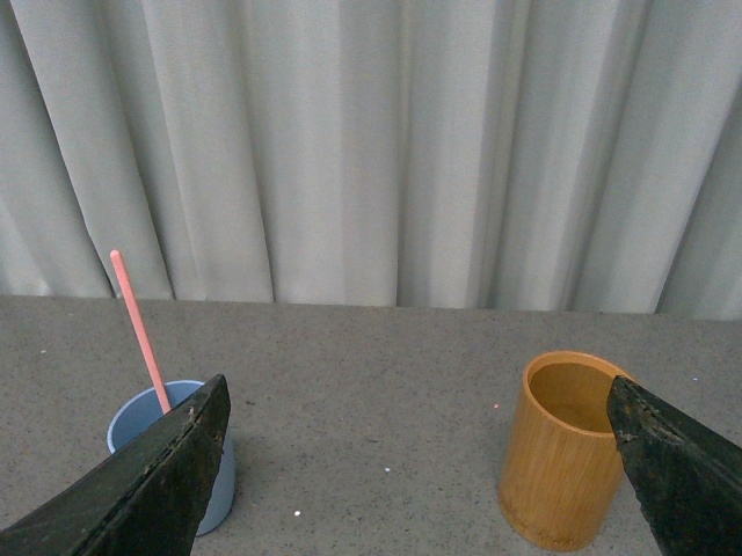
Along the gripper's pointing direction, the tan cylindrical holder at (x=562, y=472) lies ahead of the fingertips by 0.130 m.
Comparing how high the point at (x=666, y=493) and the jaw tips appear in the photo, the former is lower.
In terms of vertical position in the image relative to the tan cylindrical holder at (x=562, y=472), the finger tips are further up.
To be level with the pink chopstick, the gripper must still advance 0.197 m.
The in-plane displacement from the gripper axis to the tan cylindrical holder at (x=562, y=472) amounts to 0.121 m right and 0.197 m down.
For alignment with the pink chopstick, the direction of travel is left.
